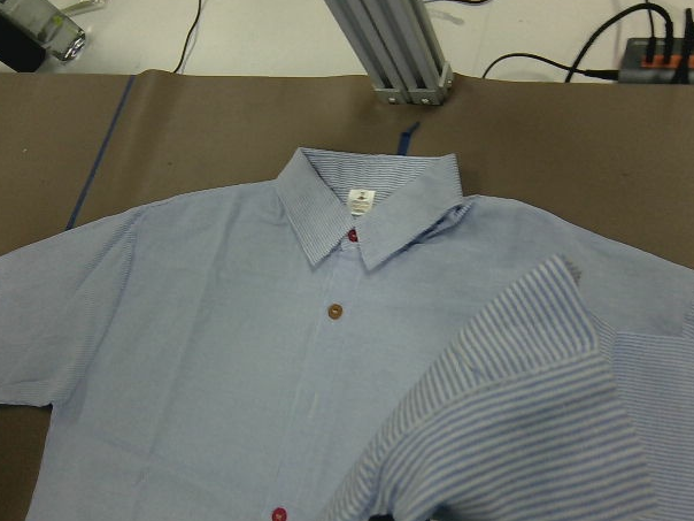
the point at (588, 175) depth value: 413 mm
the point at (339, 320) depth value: 456 mm
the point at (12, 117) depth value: 774 mm
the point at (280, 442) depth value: 441 mm
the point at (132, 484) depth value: 491 mm
